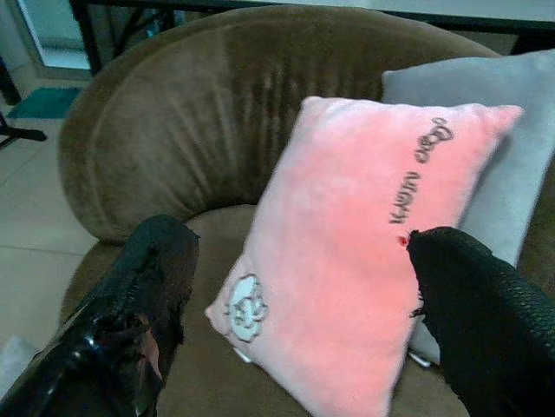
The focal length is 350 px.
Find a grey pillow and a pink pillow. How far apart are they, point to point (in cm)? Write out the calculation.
Grey pillow: pixel (521, 80), depth ≈ 42.2 cm
Pink pillow: pixel (316, 301), depth ≈ 39.4 cm
Offset in the image plane ≈ 35.9 cm
Depth offset = 42.2 - 39.4 = 2.8 cm
Total distance = sqrt(offset in the image plane^2 + depth offset^2) = sqrt(35.9^2 + 2.8^2) = 36.0 cm
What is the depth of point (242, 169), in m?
0.729
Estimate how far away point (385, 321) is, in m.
0.375
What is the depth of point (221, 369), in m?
0.480
